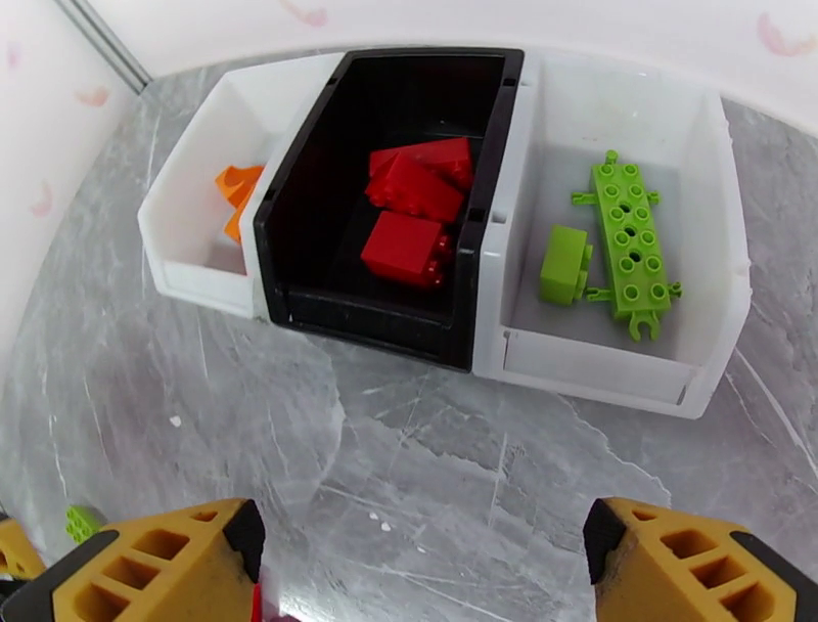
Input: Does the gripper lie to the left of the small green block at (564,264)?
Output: yes
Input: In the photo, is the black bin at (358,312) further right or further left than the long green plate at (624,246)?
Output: left
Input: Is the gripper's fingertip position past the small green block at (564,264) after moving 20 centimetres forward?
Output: yes
